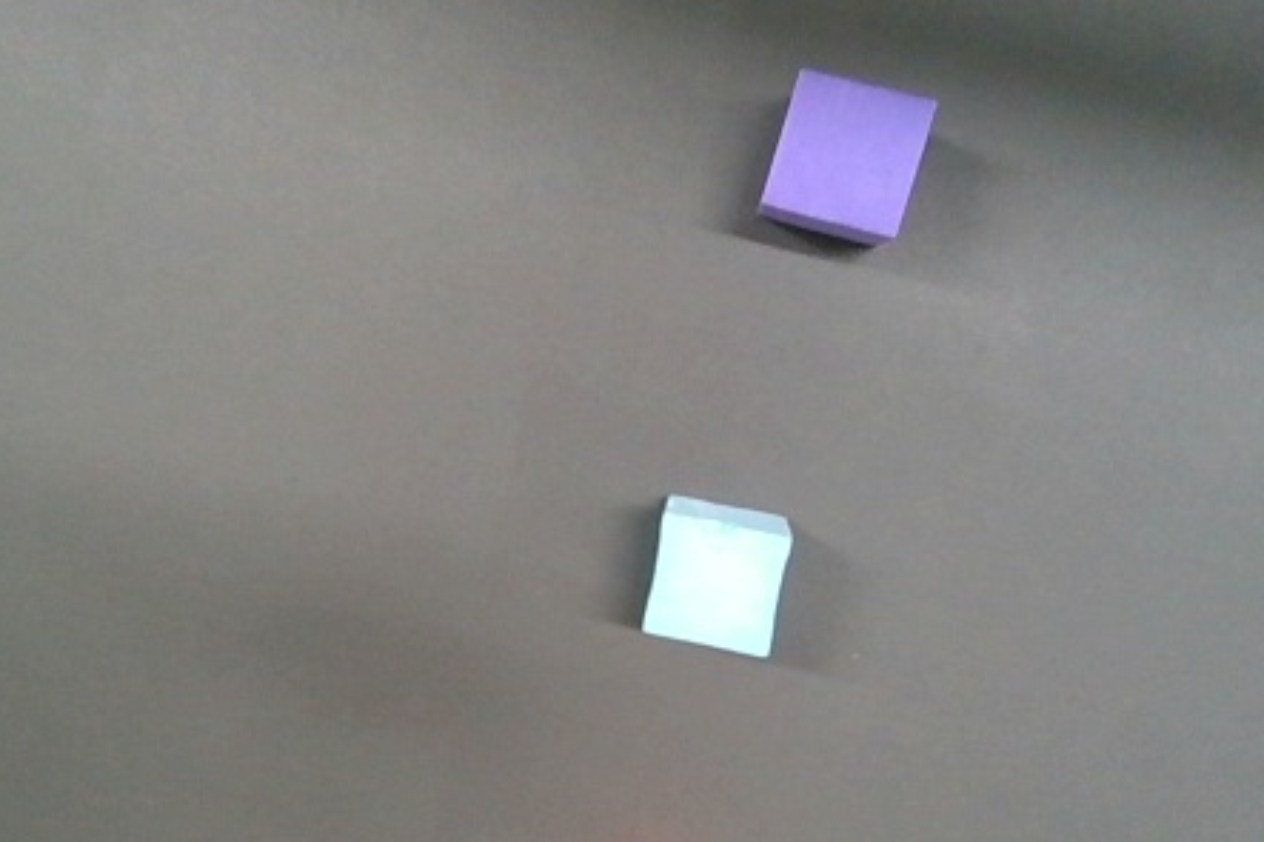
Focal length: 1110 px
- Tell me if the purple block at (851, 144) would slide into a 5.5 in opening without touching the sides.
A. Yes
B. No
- A. Yes
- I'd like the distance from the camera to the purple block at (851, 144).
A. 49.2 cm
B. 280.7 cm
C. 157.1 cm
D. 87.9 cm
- A. 49.2 cm
